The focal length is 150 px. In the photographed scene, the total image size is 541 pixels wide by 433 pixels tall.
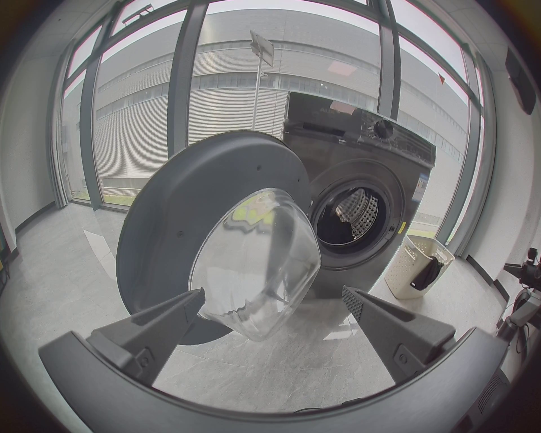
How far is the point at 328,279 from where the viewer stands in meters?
0.61

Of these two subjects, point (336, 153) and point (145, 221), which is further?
point (336, 153)

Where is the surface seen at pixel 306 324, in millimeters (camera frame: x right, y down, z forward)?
(168, 504, 576)

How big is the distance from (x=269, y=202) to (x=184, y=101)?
3.738 feet

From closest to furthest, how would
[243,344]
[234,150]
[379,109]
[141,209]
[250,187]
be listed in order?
[141,209], [234,150], [250,187], [243,344], [379,109]

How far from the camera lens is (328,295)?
674mm

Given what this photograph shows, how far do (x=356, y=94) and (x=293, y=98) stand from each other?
904 millimetres

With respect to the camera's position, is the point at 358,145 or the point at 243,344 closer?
the point at 358,145

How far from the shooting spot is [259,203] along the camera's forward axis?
0.740 feet

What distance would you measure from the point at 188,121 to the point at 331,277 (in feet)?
4.46

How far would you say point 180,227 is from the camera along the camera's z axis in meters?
0.14

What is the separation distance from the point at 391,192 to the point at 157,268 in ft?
2.13

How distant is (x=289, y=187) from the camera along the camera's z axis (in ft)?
0.94

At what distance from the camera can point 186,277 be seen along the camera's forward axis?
0.532ft

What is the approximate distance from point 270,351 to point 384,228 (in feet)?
2.21

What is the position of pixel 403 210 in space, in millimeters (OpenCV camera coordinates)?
(523, -24, 452)

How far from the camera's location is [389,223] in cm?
48.8

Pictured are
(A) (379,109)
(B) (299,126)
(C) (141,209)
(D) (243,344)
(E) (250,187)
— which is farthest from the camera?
(A) (379,109)

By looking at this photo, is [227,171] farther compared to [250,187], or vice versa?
[250,187]

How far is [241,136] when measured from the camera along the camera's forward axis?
168 millimetres

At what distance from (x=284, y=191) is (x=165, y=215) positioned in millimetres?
204

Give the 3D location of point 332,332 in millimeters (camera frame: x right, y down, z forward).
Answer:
(292, 540, 535)

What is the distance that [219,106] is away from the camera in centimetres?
85.4
